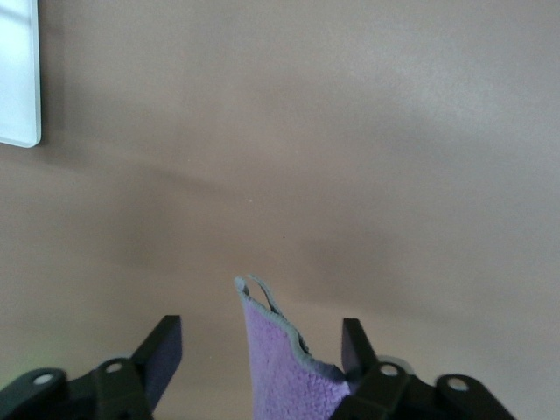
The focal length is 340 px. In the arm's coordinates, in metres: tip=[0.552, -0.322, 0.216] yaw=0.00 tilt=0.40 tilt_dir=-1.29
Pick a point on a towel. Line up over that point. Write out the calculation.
Towel: pixel (296, 387)
Where the gripper would land: (247, 179)
Error right in the image ~ 0.015 m
Error up in the image ~ -0.012 m
Image right, in the arm's axes = (cos(yaw), sin(yaw)) = (cos(0.00), sin(0.00)) = (1.000, 0.000)
Image up, in the arm's axes = (-sin(yaw), cos(yaw)) = (0.000, 1.000)
Move = error right * image right + error up * image up = 0.015 * (1.000, 0.000) + (-0.012) * (0.000, 1.000) = (0.015, -0.012) m
Target = tip + move = (0.552, -0.322) + (0.015, -0.012) = (0.567, -0.334) m
Length of the move = sqrt(0.015**2 + (-0.012)**2) = 0.019 m
Lined up before moving (within 0.02 m)? 0.019 < 0.02, so yes
